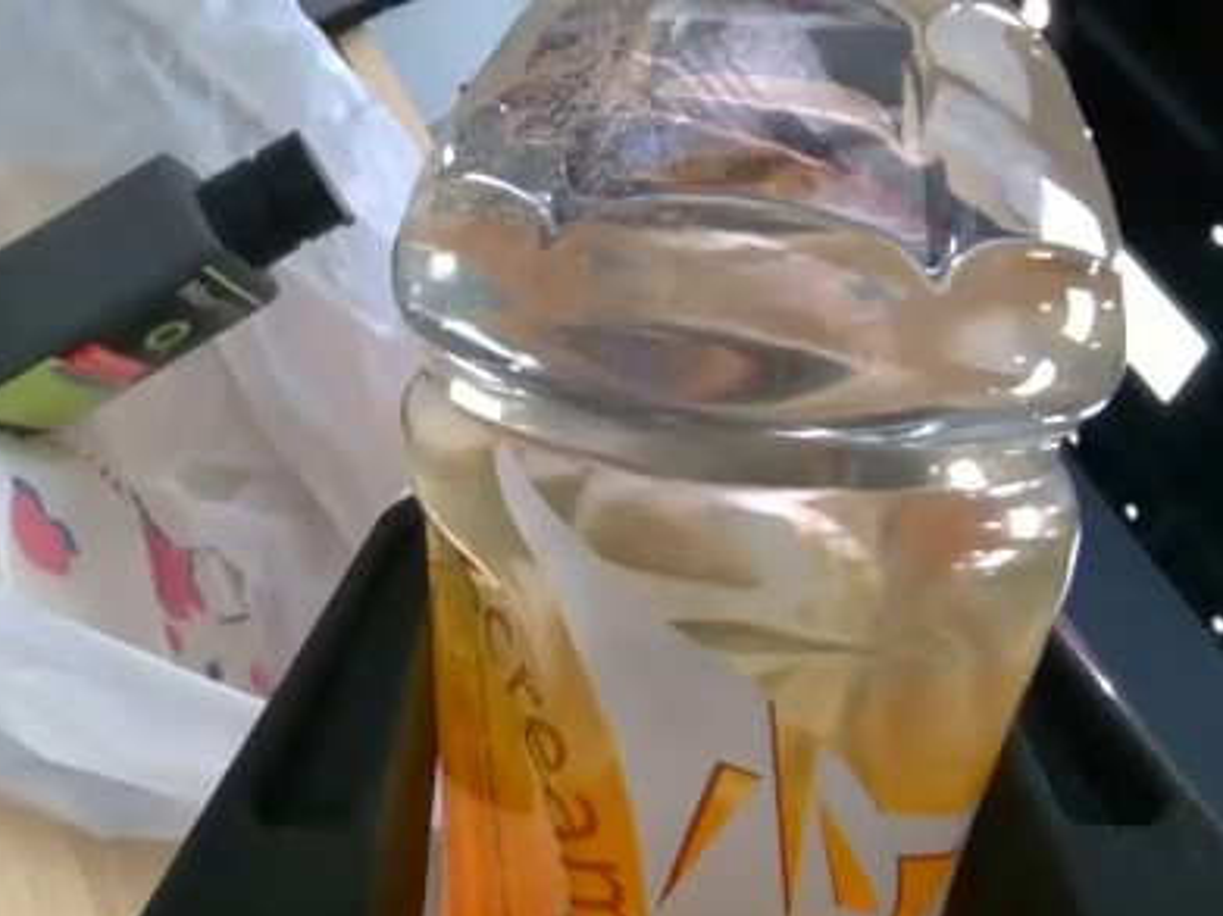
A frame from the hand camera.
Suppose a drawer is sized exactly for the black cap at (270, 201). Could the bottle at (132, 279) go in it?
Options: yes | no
no
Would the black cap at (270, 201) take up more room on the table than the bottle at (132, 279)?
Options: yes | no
no
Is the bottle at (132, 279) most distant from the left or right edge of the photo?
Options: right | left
right
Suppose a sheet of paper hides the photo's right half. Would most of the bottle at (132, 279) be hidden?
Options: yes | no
no
